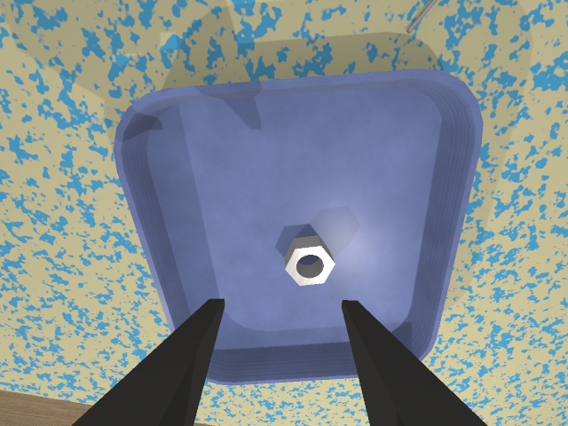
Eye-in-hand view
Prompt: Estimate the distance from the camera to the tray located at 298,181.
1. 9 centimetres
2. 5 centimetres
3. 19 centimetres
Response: 3

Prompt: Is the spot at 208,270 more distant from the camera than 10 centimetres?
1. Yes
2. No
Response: 1

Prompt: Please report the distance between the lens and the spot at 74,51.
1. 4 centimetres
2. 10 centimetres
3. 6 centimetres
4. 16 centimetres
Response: 4

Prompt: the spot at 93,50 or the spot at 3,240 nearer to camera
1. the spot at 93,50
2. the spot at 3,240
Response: 1

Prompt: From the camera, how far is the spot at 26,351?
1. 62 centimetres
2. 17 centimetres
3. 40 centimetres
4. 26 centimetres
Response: 4

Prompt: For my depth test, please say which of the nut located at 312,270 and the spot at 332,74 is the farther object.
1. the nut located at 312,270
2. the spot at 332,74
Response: 1

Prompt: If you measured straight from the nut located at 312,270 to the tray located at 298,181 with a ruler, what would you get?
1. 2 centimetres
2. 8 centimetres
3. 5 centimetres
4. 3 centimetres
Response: 2

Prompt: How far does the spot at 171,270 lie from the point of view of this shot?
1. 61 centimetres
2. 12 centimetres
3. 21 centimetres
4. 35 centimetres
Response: 3

